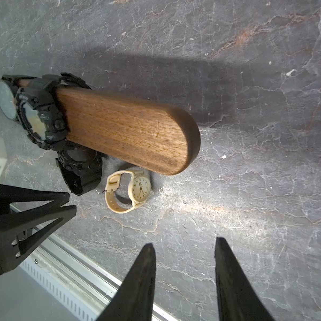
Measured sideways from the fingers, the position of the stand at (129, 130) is 4 cm left.
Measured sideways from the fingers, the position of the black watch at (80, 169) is 14 cm left.
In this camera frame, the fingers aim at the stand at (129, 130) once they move up.
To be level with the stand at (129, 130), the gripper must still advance 7 cm.
